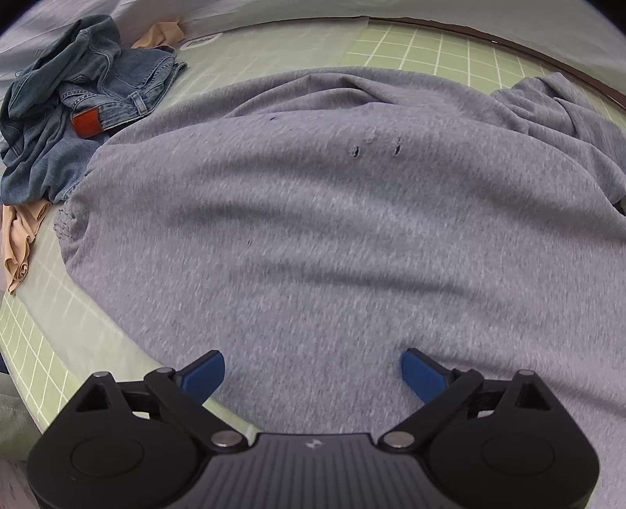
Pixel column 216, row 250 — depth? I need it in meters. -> I'd estimate 0.188 meters.
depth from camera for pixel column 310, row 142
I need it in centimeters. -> 16.0 centimeters, roughly.
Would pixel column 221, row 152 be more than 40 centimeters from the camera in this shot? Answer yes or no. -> No.
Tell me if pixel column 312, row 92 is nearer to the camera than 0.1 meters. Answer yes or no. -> No.
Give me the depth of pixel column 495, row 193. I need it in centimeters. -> About 15.2 centimeters from the camera.
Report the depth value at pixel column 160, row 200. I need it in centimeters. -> 18.8 centimeters or so.
